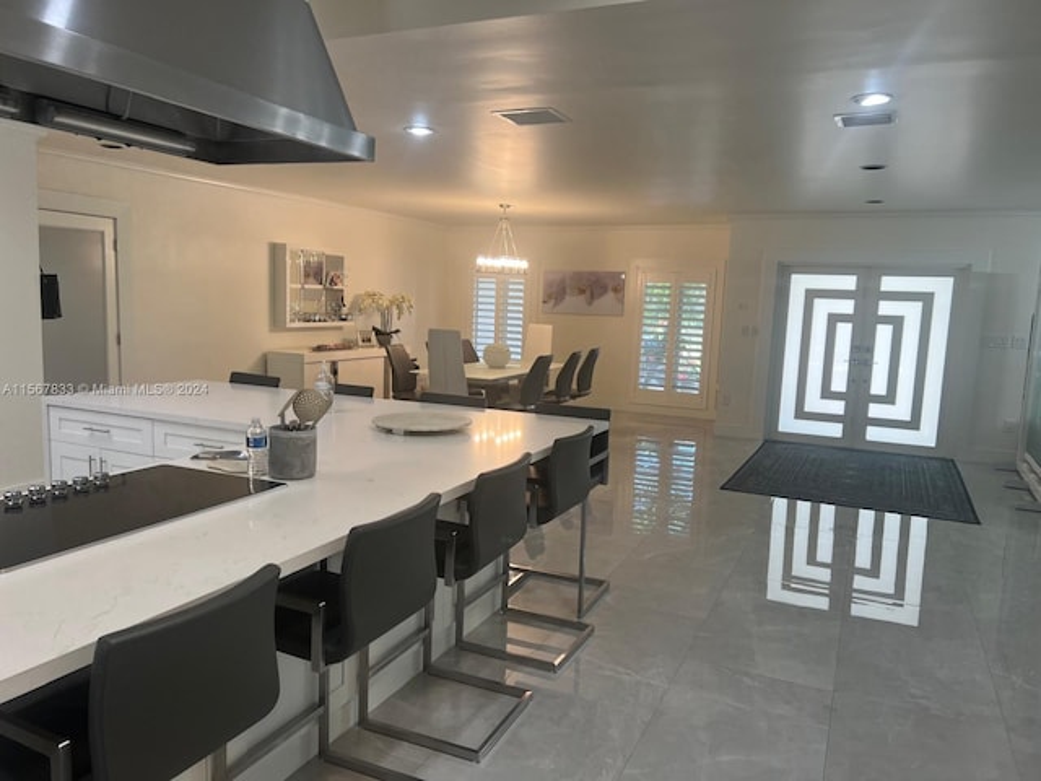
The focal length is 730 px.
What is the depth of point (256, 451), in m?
2.338
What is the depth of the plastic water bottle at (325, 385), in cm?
263.0
